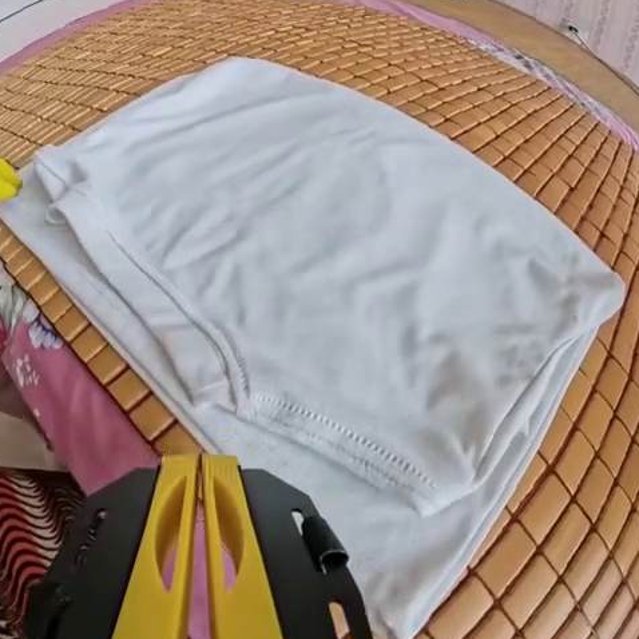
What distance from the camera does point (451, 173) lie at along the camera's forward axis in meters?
0.39

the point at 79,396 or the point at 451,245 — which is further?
the point at 451,245

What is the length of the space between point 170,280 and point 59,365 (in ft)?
0.36

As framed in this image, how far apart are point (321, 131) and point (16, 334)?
0.36 meters

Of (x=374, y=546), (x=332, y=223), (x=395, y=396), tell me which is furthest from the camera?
(x=332, y=223)

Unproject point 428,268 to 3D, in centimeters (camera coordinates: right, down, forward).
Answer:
(8.5, -4.3, 30.5)

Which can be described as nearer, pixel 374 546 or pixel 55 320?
pixel 374 546

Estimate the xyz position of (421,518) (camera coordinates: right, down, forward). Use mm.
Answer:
(66, 108, 201)

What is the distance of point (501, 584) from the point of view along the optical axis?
188mm

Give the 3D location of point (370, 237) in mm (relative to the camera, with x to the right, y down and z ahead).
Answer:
(42, -66, 313)

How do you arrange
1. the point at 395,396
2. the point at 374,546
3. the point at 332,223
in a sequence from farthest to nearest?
the point at 332,223 > the point at 395,396 > the point at 374,546

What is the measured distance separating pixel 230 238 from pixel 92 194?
0.16m

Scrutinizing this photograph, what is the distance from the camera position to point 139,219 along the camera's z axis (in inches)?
12.01

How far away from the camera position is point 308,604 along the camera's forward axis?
0.194ft

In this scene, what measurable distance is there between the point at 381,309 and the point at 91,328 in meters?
0.21

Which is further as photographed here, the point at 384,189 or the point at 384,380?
the point at 384,189

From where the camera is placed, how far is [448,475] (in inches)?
8.55

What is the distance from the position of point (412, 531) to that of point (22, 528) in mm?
363

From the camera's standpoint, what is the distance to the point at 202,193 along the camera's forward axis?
32.6 centimetres

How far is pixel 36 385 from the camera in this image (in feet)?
0.80

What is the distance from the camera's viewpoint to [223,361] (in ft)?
0.78

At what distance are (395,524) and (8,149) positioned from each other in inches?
24.97

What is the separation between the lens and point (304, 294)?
10.73 inches
